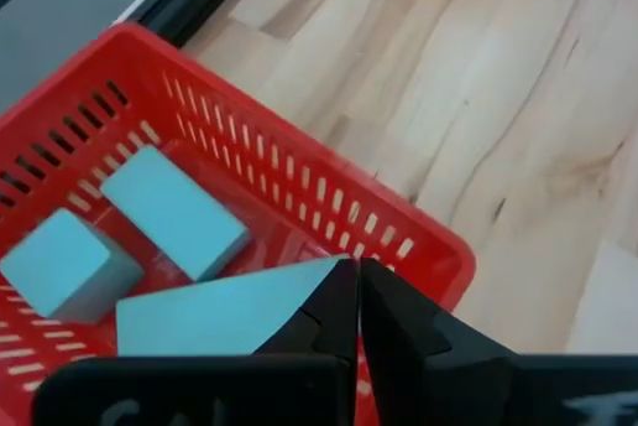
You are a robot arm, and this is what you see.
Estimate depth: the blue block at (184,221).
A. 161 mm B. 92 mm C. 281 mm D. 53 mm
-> A. 161 mm
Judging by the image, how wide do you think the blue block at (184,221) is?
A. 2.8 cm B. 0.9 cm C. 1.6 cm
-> A. 2.8 cm
